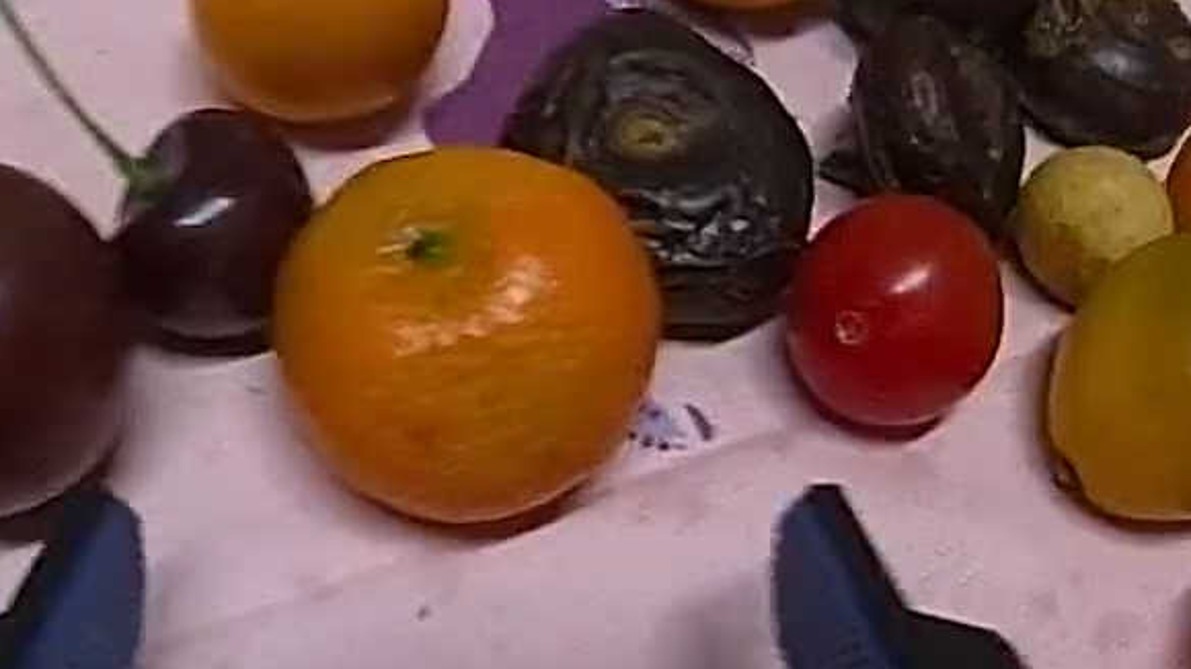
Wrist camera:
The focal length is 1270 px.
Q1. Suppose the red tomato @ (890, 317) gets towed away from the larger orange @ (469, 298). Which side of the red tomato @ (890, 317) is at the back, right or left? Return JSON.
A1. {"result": "left"}

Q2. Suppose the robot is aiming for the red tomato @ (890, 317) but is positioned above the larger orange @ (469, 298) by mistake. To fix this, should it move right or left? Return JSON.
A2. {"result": "right"}

